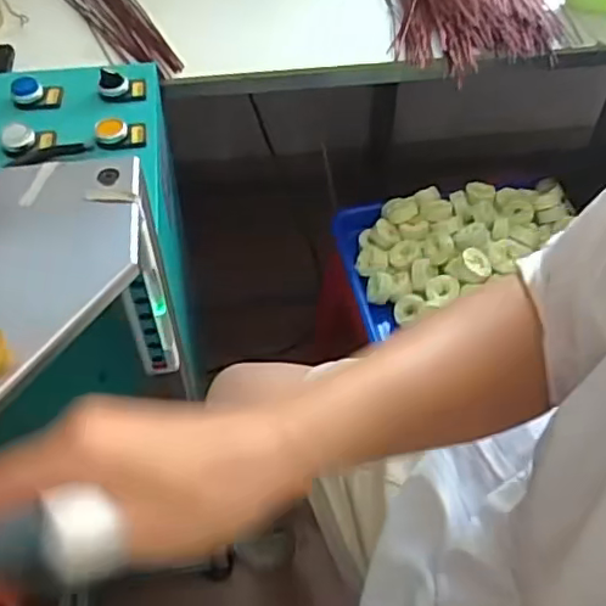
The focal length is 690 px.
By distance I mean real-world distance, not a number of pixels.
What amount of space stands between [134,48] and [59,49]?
87mm

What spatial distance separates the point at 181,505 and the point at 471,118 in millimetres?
1383

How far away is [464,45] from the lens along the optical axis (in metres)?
0.757

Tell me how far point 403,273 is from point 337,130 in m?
0.721

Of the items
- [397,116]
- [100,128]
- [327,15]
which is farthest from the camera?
[397,116]

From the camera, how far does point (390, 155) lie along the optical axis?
5.054 feet

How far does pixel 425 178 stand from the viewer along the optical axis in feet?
5.270

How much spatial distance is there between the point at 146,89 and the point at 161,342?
0.882 ft

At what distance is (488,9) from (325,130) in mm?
686

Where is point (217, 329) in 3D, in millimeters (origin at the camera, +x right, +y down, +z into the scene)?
(-156, 44, 1280)

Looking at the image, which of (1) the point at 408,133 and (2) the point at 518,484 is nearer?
(2) the point at 518,484

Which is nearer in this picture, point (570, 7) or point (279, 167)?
point (570, 7)

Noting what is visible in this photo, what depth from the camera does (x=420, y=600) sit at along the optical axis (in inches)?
19.09

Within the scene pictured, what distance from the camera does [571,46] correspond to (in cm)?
78.4

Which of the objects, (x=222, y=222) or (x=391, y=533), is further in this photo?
(x=222, y=222)

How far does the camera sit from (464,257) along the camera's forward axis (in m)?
0.763

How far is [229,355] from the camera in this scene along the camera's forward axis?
134.0cm

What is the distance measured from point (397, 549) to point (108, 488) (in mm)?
300

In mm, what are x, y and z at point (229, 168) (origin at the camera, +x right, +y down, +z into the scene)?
(-163, -302, 1513)

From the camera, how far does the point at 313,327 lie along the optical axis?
4.361ft

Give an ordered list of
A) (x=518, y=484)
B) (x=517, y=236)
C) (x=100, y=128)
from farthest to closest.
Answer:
1. (x=517, y=236)
2. (x=100, y=128)
3. (x=518, y=484)

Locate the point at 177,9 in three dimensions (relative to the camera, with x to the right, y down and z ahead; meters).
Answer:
(-0.207, -0.485, 1.094)

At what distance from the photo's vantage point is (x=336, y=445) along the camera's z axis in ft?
1.031
